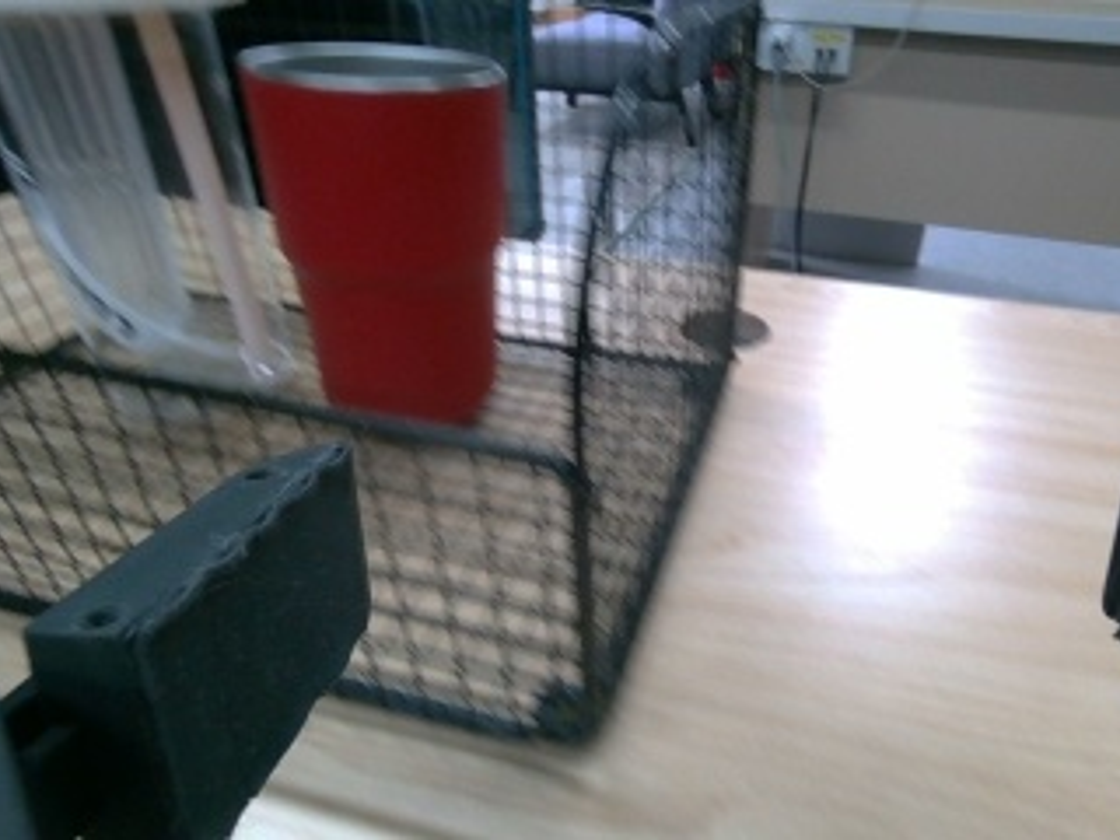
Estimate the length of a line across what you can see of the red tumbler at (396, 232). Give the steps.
Physical span: about 7.4 cm
Opposite edges: (278, 232), (498, 232)
Span in pixels = 498 - 278 = 220 px
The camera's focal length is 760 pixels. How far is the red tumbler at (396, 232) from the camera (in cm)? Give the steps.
Distance = focal length * physical span / span in pixels = 760 * 7.4 / 220 = 25.6 cm
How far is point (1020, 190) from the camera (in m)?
1.45
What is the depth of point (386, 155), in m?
0.24
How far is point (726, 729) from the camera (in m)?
0.21
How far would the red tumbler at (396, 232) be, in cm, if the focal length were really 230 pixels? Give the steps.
Distance = focal length * physical span / span in pixels = 230 * 7.4 / 220 = 7.7 cm
